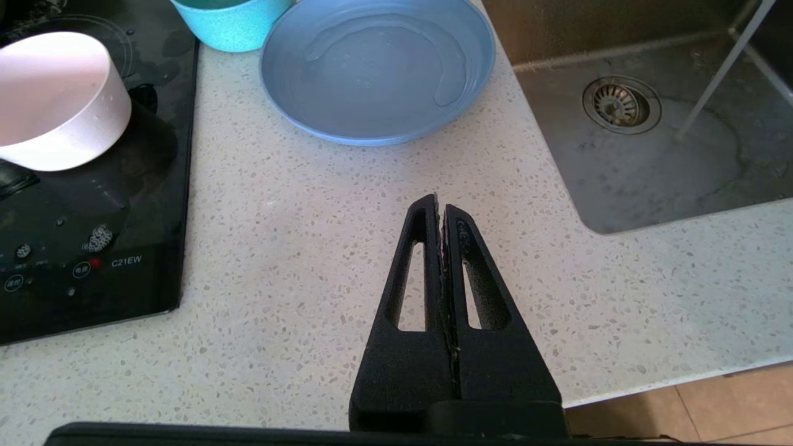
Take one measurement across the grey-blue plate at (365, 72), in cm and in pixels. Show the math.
True span ~ 20.1 cm
Edges: (261, 72), (490, 72)
Span in the image = 490 - 261 = 229 px
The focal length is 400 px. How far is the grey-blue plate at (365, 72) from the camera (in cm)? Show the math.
Depth = focal length * true span / span in the image = 400 * 20.1 / 229 = 35.1 cm
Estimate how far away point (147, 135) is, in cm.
35.5
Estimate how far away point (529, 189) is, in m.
0.31
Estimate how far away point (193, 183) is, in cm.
32.9
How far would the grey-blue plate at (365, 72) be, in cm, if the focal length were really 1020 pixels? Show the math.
Depth = focal length * true span / span in the image = 1020 * 20.1 / 229 = 89.5 cm
